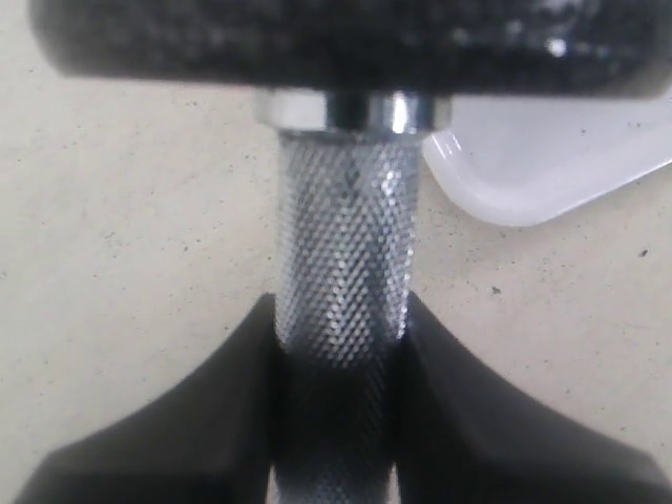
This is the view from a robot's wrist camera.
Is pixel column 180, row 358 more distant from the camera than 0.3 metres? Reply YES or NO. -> NO.
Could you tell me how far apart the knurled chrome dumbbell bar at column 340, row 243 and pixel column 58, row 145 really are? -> The direct distance between the knurled chrome dumbbell bar at column 340, row 243 and pixel column 58, row 145 works out to 0.180 metres.
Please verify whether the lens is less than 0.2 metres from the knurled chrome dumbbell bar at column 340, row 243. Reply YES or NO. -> YES.
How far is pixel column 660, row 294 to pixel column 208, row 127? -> Pixel column 208, row 127 lies at a distance from pixel column 660, row 294 of about 0.195 metres.
